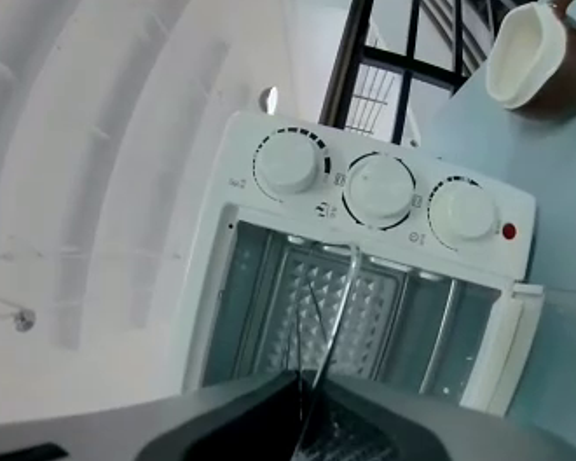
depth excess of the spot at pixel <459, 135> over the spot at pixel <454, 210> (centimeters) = 21.6
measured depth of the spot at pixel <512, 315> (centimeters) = 15.6
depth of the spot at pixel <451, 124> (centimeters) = 42.2
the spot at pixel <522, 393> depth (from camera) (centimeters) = 13.8
